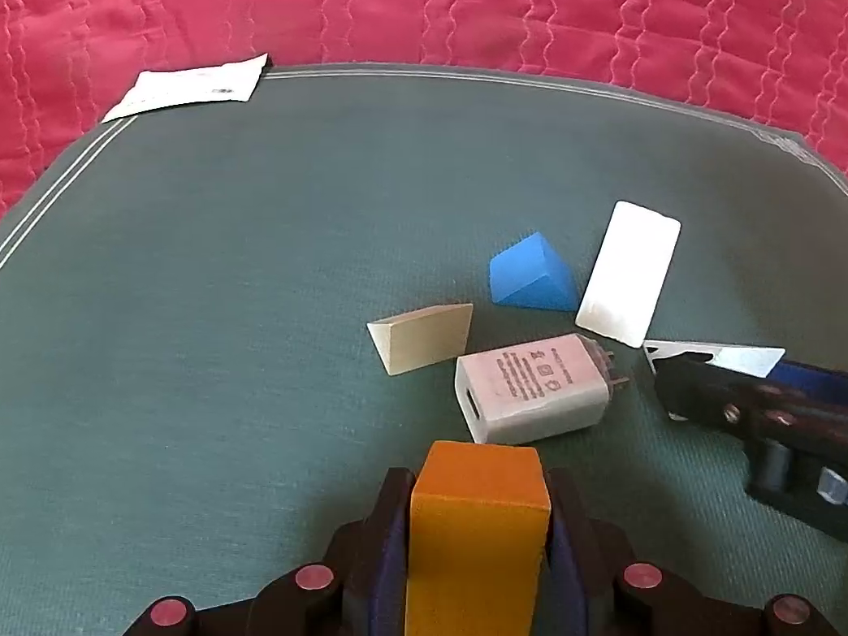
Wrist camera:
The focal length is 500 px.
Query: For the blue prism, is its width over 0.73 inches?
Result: yes
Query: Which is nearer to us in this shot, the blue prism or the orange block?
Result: The orange block is in front.
